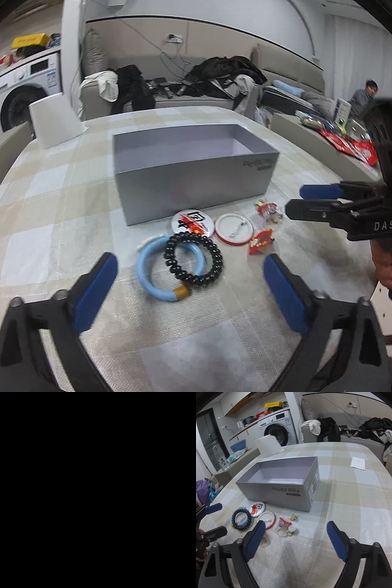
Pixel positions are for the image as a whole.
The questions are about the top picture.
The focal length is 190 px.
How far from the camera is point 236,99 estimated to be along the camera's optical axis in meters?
1.321

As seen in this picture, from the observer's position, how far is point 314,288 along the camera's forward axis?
0.135 meters

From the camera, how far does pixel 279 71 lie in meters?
1.877

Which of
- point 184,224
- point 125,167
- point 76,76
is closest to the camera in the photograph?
point 184,224

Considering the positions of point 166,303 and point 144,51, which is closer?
point 166,303

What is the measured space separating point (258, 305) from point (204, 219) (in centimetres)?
9.9

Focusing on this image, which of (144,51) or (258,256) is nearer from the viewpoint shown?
(258,256)

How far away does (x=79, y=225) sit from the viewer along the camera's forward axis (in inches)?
6.76

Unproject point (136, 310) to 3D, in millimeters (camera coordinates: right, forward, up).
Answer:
(-44, 116, -85)

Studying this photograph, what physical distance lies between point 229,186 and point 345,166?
0.318 m

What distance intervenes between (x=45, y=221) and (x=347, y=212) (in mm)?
301

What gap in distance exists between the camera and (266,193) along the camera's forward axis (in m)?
0.243

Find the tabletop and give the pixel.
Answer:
(38, 211)

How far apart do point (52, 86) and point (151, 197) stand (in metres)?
1.355

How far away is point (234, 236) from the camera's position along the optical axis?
178 millimetres

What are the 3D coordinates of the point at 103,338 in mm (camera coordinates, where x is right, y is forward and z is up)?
(-67, 91, -102)

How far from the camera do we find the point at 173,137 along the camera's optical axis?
0.793 feet

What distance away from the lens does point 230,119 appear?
0.509 metres
